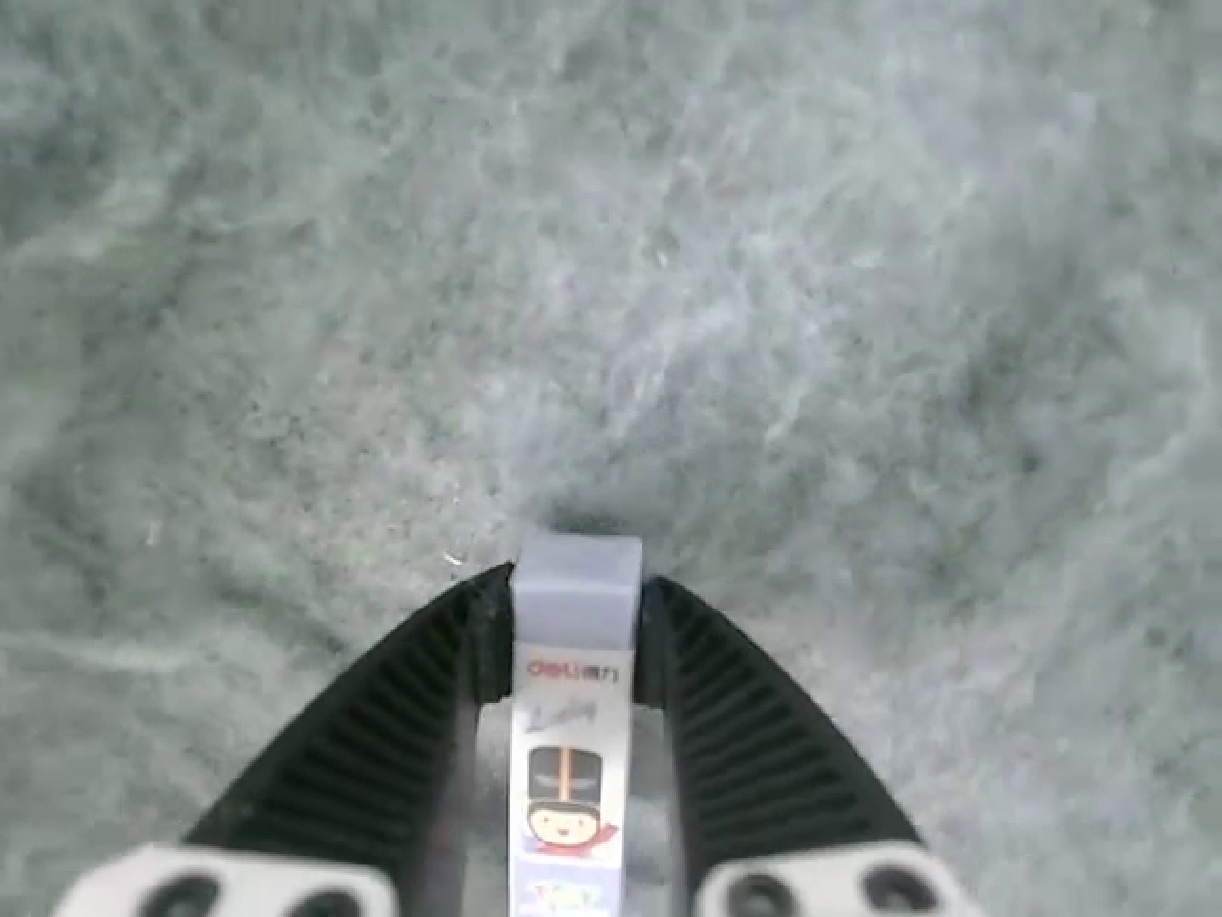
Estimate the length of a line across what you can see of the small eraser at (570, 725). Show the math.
Physical span ≈ 1.7 cm
Edge pixels: (510, 723), (630, 728)
Span in the image = sqrt((630 - 510)^2 + (728 - 723)^2) = 120 px
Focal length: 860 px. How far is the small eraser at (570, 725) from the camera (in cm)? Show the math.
Depth = focal length * physical span / span in the image = 860 * 1.7 / 120 = 12.2 cm
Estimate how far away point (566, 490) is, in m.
0.132
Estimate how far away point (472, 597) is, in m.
0.121
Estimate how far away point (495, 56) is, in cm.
11.1
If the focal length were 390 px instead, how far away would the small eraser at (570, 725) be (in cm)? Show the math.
Depth = focal length * physical span / span in the image = 390 * 1.7 / 120 = 5.5 cm
